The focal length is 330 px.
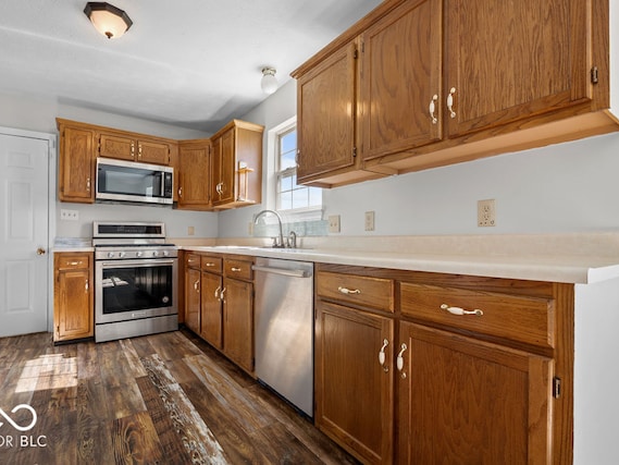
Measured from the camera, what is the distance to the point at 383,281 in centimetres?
129

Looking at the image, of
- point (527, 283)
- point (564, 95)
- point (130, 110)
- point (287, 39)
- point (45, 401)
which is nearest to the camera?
point (527, 283)

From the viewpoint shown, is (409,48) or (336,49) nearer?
(409,48)

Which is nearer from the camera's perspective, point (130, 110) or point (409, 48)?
point (409, 48)

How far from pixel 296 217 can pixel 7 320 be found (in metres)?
3.05

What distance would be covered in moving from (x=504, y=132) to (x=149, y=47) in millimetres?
2467

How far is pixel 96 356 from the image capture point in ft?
8.69

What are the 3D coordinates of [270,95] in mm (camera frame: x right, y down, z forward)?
(-399, -1376, 3343)

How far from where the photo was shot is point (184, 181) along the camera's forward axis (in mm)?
3868

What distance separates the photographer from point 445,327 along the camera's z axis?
3.58 ft

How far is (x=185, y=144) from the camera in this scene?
387 centimetres

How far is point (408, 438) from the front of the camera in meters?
1.19

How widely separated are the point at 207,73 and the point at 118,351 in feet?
8.23

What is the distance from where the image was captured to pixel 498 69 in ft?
4.11

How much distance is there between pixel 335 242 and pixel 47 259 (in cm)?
309

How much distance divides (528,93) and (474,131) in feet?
0.67

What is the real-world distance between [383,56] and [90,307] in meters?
3.18

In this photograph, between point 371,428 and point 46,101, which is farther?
point 46,101

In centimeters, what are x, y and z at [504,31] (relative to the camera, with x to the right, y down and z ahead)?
(70, -72, 123)

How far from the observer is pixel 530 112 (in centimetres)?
118

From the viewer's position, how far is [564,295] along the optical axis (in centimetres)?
84

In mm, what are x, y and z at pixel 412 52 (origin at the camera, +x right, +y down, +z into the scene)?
(469, -821, 1552)

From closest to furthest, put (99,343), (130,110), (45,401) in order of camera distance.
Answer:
1. (45,401)
2. (99,343)
3. (130,110)
